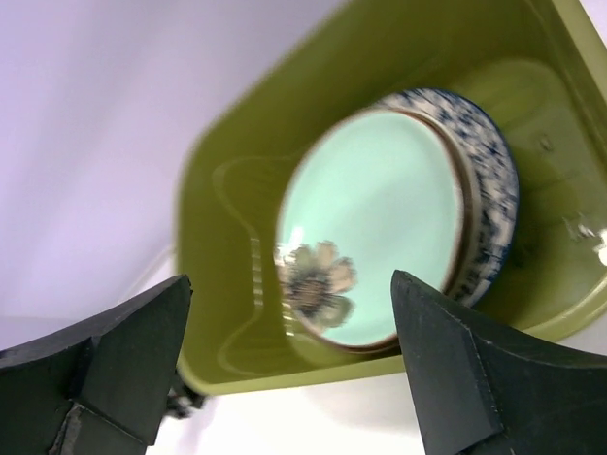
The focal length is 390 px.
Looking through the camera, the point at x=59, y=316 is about 91 cm away.
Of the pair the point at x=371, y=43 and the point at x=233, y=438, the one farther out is the point at x=233, y=438.
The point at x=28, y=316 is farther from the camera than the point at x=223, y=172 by 41 cm.
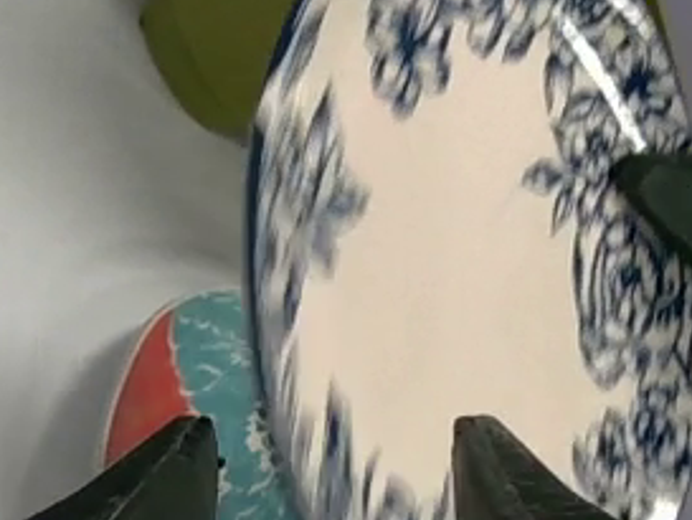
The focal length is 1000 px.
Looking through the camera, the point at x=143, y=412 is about 38 cm away.
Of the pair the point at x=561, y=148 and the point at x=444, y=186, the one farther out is the point at x=561, y=148.
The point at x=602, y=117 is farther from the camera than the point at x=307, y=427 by 11 cm.
